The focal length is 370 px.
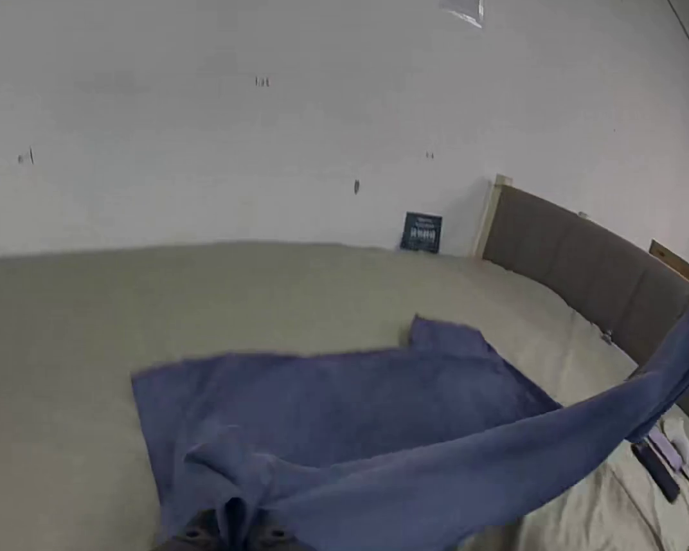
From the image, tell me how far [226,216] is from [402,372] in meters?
0.732

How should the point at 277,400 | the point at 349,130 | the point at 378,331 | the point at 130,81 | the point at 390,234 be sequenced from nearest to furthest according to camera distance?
the point at 277,400 → the point at 378,331 → the point at 130,81 → the point at 349,130 → the point at 390,234

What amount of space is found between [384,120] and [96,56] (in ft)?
2.794

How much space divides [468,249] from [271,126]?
0.926m

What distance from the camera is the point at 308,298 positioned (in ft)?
2.382

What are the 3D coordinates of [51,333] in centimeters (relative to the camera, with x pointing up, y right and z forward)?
(-6.9, -44.2, 42.5)

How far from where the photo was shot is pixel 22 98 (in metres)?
0.638

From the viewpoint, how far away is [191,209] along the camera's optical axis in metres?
0.974

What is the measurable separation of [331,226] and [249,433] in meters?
0.912

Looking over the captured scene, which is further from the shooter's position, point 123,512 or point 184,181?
point 184,181

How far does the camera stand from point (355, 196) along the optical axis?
3.961 ft

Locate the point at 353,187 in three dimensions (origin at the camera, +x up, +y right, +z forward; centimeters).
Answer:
(28.6, 3.7, 119.3)

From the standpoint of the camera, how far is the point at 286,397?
0.427 m

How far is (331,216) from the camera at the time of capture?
119.3 centimetres

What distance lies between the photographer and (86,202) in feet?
2.696

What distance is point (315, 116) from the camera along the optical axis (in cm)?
104.7

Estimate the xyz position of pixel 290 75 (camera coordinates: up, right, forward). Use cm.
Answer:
(58.0, -11.6, 96.6)

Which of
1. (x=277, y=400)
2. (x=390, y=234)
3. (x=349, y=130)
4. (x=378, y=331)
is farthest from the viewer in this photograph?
(x=390, y=234)

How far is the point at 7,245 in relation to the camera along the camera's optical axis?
2.401 feet

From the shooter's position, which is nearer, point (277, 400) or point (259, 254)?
point (277, 400)

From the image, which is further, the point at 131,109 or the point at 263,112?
the point at 263,112

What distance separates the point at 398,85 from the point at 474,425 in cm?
104.4

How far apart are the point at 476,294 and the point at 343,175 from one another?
0.534 m
